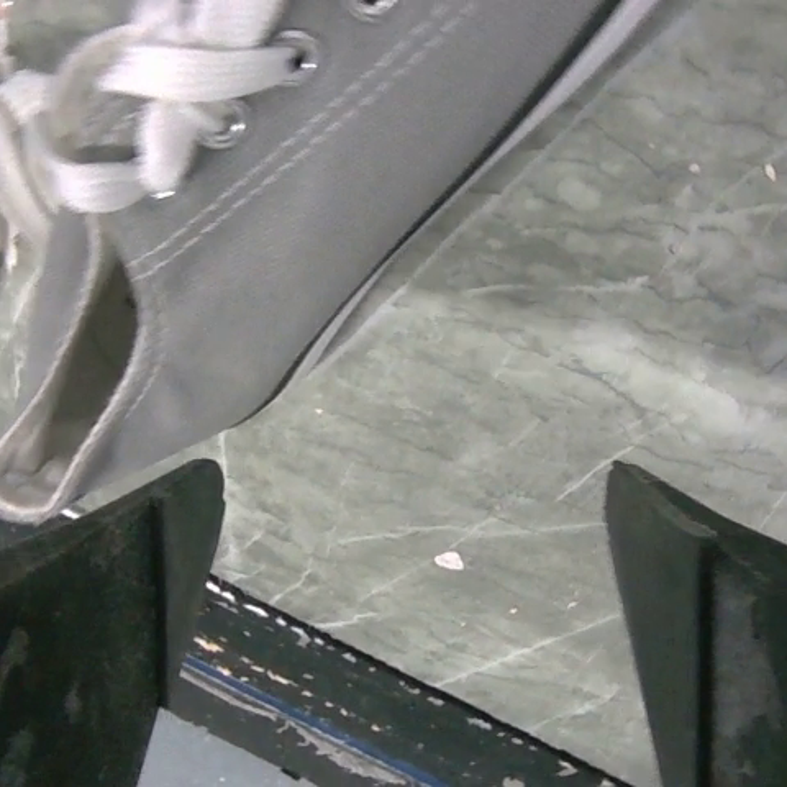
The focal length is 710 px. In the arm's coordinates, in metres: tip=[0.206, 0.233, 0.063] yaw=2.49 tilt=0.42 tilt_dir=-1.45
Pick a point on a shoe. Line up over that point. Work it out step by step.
Shoe: pixel (250, 135)
Where the gripper would land: (481, 351)
Offset right in the picture ≈ -0.026 m
Offset up in the picture ≈ 0.068 m
Picture right, in the arm's axes = (cos(yaw), sin(yaw)) = (cos(2.49), sin(2.49)) = (-0.795, 0.606)
Picture up, in the arm's axes = (-sin(yaw), cos(yaw)) = (-0.606, -0.795)
Move = offset right · picture right + offset up · picture up = -0.026 · (-0.795, 0.606) + 0.068 · (-0.606, -0.795) = (-0.021, -0.070) m
Target = tip + move = (0.206, 0.233) + (-0.021, -0.070) = (0.185, 0.163) m
Length of the move = √((-0.021)² + (-0.070)²) = 0.073 m
Lined up already (within 0.02 m)? 0.073 ≥ 0.02, so no
